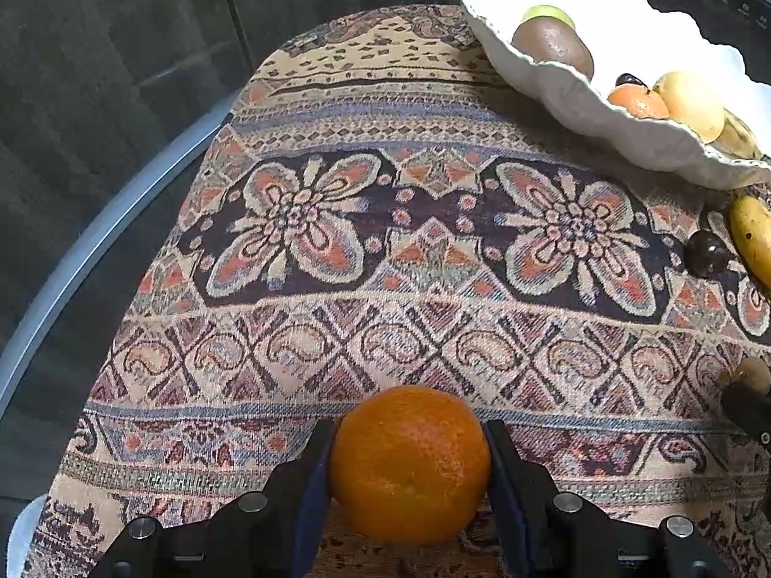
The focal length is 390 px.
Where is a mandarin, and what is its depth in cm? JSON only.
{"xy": [408, 458], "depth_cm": 9.0}
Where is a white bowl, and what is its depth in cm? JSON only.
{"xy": [626, 36], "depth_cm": 25.1}
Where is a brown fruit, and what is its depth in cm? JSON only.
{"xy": [545, 38], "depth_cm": 19.0}
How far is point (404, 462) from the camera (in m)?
0.090
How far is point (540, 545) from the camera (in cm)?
6.7
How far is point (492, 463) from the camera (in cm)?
10.0
